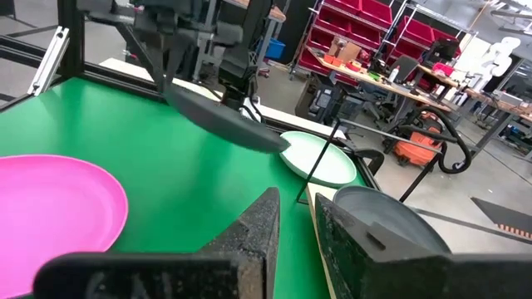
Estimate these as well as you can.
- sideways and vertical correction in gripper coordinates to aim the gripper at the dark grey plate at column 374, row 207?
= right 6.8 inches / down 7.8 inches
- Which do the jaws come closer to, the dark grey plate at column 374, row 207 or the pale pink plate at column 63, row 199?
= pale pink plate
